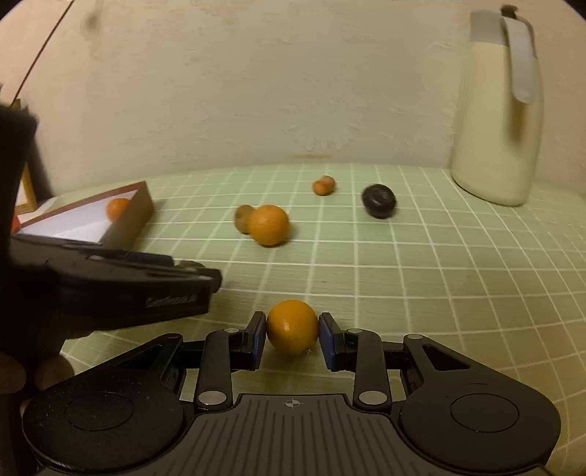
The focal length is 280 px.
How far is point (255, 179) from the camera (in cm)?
39.1
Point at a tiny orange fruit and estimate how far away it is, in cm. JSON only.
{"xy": [292, 321], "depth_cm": 13.1}
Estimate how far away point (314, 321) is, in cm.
13.5
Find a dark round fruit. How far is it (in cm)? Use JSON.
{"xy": [379, 200], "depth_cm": 27.5}
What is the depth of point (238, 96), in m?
0.40
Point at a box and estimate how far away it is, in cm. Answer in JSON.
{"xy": [82, 220], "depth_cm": 34.9}
